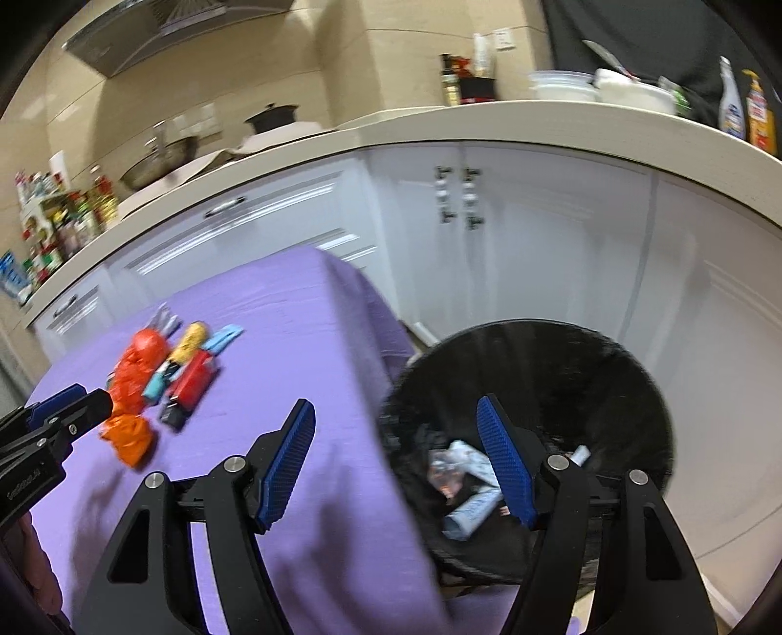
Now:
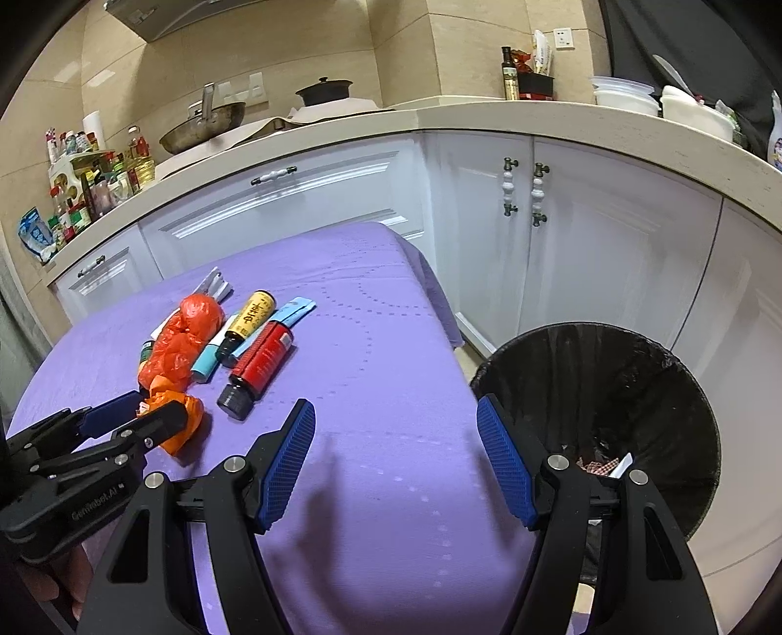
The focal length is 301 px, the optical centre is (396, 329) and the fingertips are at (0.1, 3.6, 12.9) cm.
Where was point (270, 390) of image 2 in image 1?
[202, 405]
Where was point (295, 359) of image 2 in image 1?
[223, 378]
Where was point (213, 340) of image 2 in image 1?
[160, 368]
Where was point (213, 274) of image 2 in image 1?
[162, 309]
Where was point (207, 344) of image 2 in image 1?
[155, 371]
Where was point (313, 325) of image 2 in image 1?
[239, 348]
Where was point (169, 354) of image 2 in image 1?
[124, 382]
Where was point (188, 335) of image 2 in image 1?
[139, 365]
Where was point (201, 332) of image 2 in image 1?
[150, 362]
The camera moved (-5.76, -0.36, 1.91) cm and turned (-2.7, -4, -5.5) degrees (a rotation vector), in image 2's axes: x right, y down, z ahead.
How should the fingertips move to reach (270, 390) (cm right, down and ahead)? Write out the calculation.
In image 1: (202, 405)
Lens distortion: too large to triangulate
Estimated depth ≈ 18.0 cm
Right of the camera ≈ -8.1 cm
Down from the camera ≈ 3.9 cm
From the fingertips = (right, down, depth) - fingertips = (-8.1, 3.9, 18.0) - (0.1, 3.6, 12.9) = (-8.2, 0.3, 5.1) cm
Between the fingers? no
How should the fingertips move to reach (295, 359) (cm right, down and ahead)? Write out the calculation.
In image 1: (223, 378)
Lens distortion: too large to triangulate
Estimated depth ≈ 20.1 cm
Right of the camera ≈ -7.0 cm
Down from the camera ≈ 2.1 cm
From the fingertips = (right, down, depth) - fingertips = (-7.0, 2.1, 20.1) - (0.1, 3.6, 12.9) = (-7.1, -1.5, 7.2) cm
Between the fingers? no
